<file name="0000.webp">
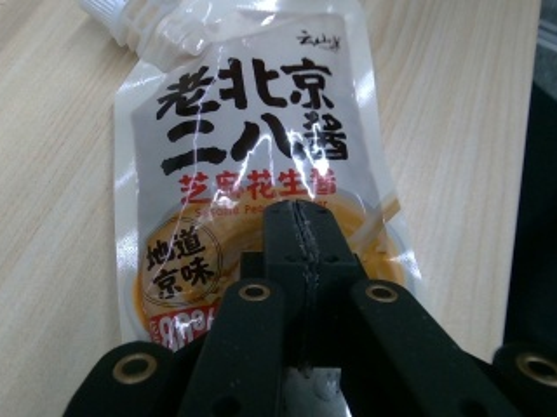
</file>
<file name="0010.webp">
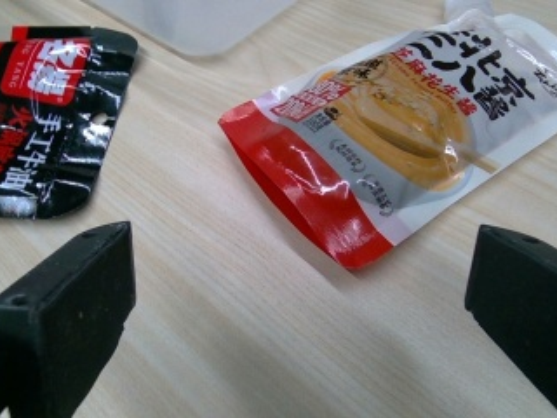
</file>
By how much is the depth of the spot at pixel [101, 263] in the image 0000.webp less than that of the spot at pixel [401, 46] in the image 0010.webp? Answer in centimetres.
7.3 centimeters.
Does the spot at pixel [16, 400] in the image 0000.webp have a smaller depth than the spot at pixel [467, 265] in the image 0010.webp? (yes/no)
Yes.
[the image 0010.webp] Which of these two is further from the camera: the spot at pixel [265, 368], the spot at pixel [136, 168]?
The spot at pixel [136, 168].
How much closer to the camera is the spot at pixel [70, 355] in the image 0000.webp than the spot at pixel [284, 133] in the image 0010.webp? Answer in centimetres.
5.1 centimeters.
